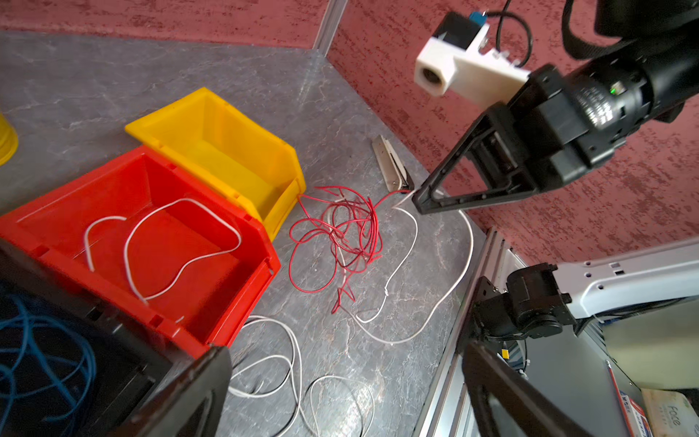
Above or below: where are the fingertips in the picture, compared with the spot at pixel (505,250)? In the picture, the fingertips are below the spot at pixel (505,250).
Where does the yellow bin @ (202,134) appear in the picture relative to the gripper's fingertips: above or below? The yellow bin @ (202,134) appears above the gripper's fingertips in the picture.
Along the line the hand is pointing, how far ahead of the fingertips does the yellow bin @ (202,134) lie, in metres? It's 0.316 m.
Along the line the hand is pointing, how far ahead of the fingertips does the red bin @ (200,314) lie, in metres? It's 0.126 m.
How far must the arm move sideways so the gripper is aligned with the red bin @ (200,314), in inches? About 6.1 in to the left.
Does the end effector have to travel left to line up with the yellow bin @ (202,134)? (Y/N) Y
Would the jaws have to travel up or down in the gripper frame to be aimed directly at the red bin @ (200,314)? It's down in the gripper's frame.
